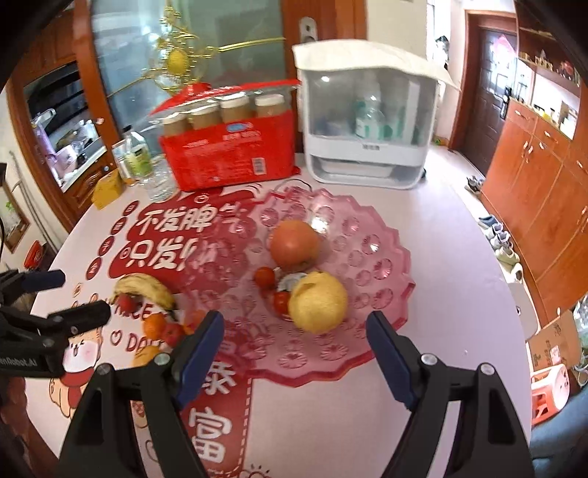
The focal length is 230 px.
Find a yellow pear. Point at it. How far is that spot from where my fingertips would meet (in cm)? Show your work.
Where the fingertips would meet: pixel (296, 315), depth ≈ 12.9 cm
Yellow pear: pixel (317, 306), depth ≈ 22.3 cm
Ahead = object depth - fingertip depth = 22.3 - 12.9 = 9.4 cm
Right of the fingertips ≈ 2.2 cm
Down from the fingertips ≈ 1.7 cm
Total distance = √(ahead² + right² + down²) = √(9.4² + 2.2² + 1.7²) = 9.8 cm
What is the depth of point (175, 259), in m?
0.360
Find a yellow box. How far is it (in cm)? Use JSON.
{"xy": [109, 188], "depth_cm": 50.6}
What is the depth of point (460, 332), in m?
0.241
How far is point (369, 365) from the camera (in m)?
0.235
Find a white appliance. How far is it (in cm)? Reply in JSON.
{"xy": [370, 97], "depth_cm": 31.7}
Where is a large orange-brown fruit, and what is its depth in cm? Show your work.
Location: (294, 248)
Edges: (295, 220), (295, 271)
Apparent size = 271 - 220 = 51 px
True size ≈ 6.9 cm
Distance from the camera = focal length × true size / apparent size = 230 × 6.9 / 51 = 31.1 cm
